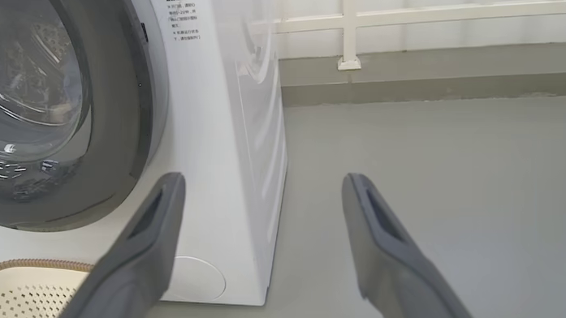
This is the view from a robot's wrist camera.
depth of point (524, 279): 65.6 centimetres
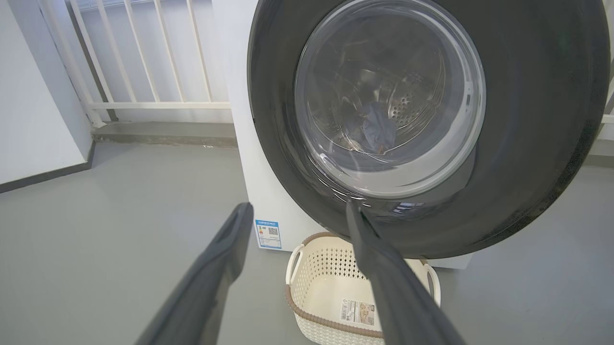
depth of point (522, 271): 59.8 centimetres
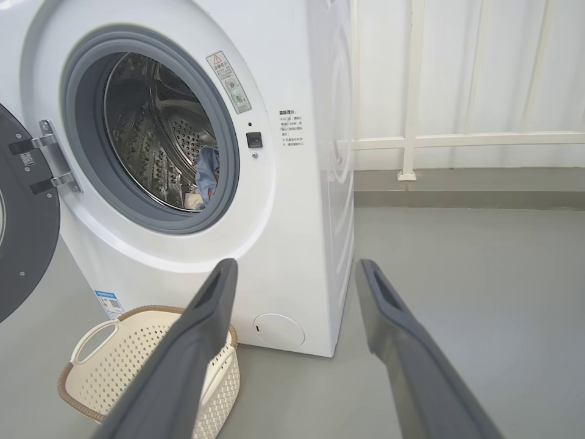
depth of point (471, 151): 119.7 centimetres
